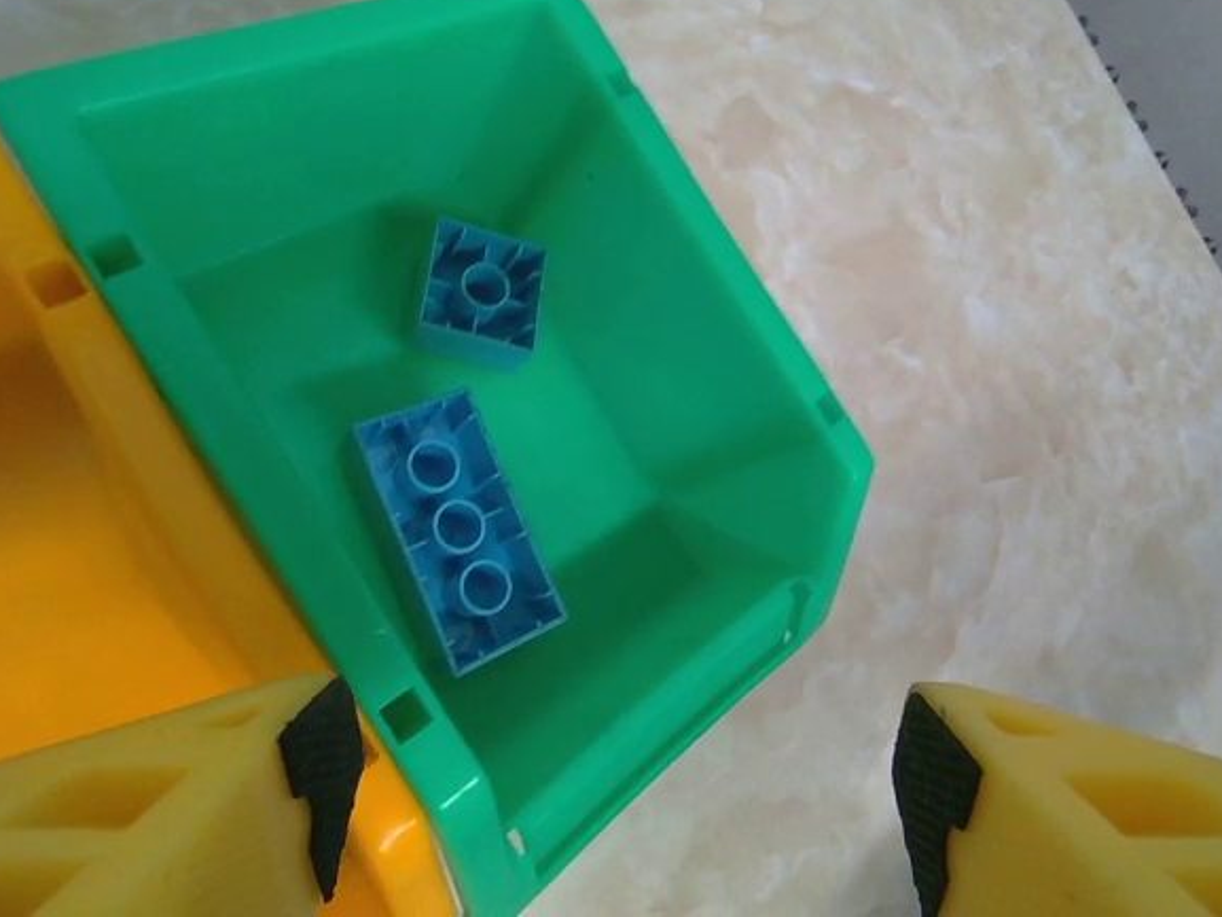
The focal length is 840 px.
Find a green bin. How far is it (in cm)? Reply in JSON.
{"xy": [594, 92], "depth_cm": 19.1}
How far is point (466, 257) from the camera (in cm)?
23.0
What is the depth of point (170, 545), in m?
0.133
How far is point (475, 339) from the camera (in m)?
0.221
